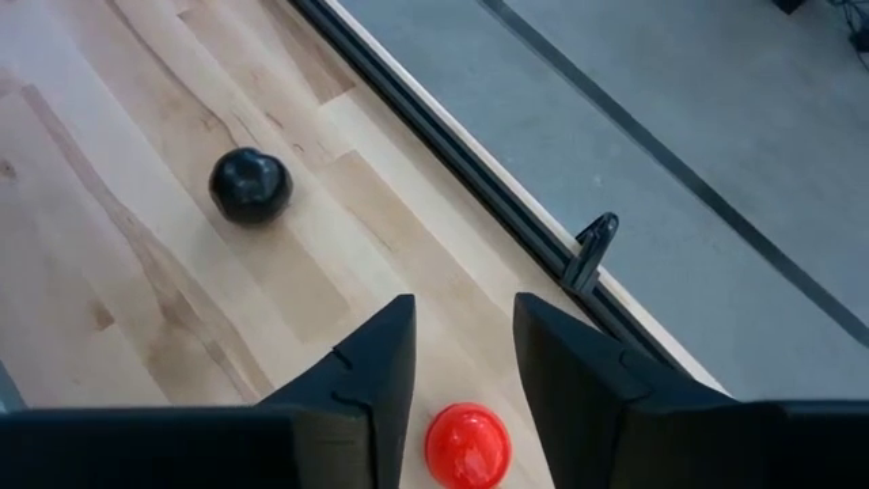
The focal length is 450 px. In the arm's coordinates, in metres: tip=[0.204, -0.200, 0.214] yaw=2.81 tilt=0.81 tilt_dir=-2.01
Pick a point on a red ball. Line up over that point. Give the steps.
Red ball: at (469, 448)
Where the gripper would land: (411, 404)
Error right in the image ≈ 0.033 m
Error up in the image ≈ -0.029 m
Image right, in the arm's axes = (cos(yaw), sin(yaw)) = (cos(2.81), sin(2.81)) = (-0.946, 0.326)
Image up, in the arm's axes = (-sin(yaw), cos(yaw)) = (-0.326, -0.946)
Move = error right · image right + error up · image up = 0.033 · (-0.946, 0.326) + (-0.029) · (-0.326, -0.946) = (-0.022, 0.038) m
Goal = tip + move = (0.204, -0.200) + (-0.022, 0.038) = (0.182, -0.162) m
Length of the move = √((-0.022)² + 0.038²) = 0.044 m
Lined up to begin with (within 0.02 m)? 0.044 ≥ 0.02, so no
